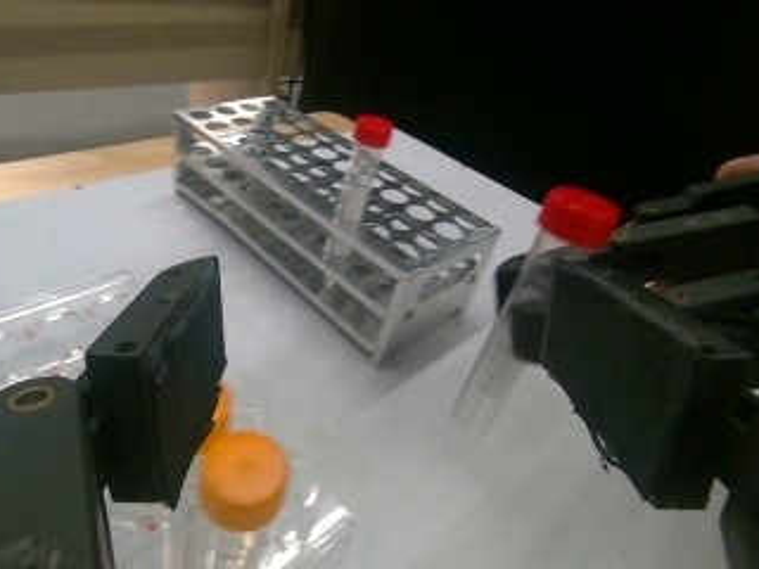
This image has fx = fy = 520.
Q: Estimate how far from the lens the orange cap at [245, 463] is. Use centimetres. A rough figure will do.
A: The camera is 12 cm from the orange cap at [245, 463].
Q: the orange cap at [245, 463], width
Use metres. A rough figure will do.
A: I'd put it at 0.02 m.
